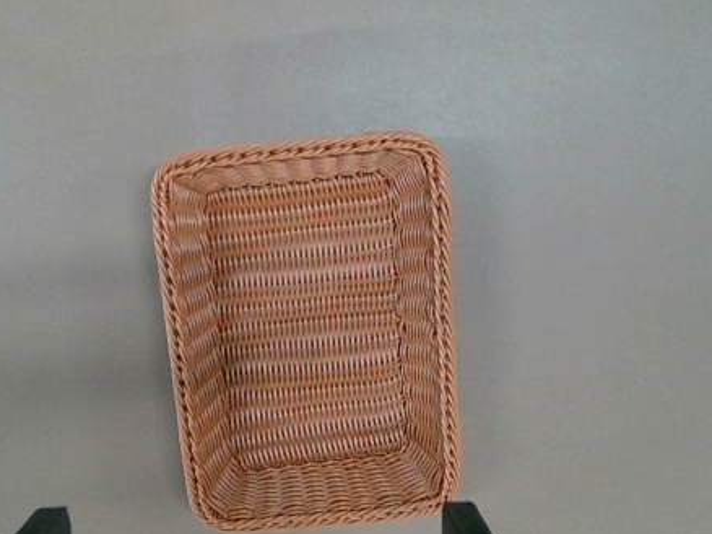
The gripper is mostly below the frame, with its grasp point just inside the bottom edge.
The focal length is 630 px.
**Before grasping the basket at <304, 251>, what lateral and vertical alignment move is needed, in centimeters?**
2.0 to the right; 4.2 up

